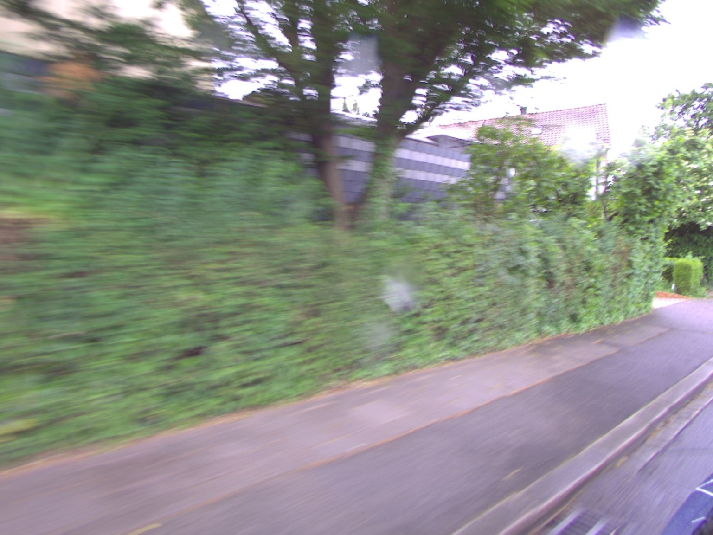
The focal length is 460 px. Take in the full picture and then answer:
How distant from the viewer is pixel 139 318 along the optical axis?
3338 millimetres

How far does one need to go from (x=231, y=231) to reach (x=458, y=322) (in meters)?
3.44

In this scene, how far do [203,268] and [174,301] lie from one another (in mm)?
340

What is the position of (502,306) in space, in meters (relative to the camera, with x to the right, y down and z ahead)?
(2.05, 0.53, 6.59)

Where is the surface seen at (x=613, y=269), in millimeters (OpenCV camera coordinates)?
(5096, 30, 9311)

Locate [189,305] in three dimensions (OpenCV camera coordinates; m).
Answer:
(-1.27, 0.28, 3.46)

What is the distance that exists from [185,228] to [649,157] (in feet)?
31.8

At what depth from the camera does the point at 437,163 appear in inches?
449

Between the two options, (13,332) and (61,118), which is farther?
(61,118)

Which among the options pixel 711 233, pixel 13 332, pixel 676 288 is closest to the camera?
pixel 13 332

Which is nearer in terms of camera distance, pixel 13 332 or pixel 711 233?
pixel 13 332

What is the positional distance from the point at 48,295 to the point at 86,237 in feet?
1.49

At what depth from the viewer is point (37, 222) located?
111 inches

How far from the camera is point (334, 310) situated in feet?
14.8

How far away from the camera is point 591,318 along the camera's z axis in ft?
29.5

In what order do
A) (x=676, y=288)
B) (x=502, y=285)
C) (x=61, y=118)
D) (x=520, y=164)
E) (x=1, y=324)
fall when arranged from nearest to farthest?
(x=1, y=324)
(x=61, y=118)
(x=502, y=285)
(x=520, y=164)
(x=676, y=288)

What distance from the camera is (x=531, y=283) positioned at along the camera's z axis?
7.21 meters

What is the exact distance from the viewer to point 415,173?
10309 mm

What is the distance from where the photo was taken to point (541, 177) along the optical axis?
915 cm

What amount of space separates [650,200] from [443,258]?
706 cm

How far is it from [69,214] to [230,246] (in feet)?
3.74

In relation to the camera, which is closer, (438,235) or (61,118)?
(61,118)

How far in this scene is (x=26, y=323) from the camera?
2820 mm
